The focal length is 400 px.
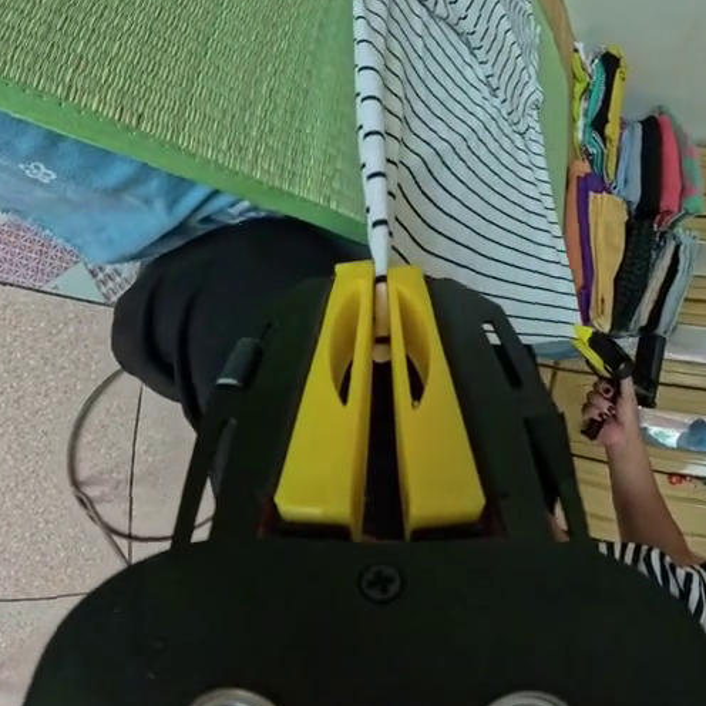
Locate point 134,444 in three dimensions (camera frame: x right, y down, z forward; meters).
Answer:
(-0.473, 0.213, 0.809)

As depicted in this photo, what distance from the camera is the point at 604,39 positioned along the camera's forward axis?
3.300ft

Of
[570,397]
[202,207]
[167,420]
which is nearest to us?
[202,207]

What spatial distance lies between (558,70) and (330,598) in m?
1.303

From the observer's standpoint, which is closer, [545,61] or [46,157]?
[46,157]

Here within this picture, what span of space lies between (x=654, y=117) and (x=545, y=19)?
898 mm

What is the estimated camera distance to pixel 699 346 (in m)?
1.470

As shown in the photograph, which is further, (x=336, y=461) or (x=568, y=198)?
(x=568, y=198)

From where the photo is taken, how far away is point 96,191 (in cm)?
22.6

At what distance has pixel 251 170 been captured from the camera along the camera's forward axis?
240 millimetres

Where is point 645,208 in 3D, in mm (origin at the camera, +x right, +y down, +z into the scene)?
(1190, -543, 1290)

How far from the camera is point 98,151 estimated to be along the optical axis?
0.620 feet

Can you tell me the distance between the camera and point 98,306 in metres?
0.693

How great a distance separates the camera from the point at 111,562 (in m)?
0.794

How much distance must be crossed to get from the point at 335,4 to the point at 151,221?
0.773 feet

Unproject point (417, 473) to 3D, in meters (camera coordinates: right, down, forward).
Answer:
(0.012, 0.022, 0.072)

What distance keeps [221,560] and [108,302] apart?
0.801m

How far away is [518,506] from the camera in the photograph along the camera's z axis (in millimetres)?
65

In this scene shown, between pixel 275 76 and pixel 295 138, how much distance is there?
4.8 cm

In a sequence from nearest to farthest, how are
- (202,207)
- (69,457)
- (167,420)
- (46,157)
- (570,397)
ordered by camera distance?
1. (46,157)
2. (202,207)
3. (69,457)
4. (167,420)
5. (570,397)

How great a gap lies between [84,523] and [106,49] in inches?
35.95

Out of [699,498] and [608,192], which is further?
[699,498]

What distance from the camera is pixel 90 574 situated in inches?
29.69
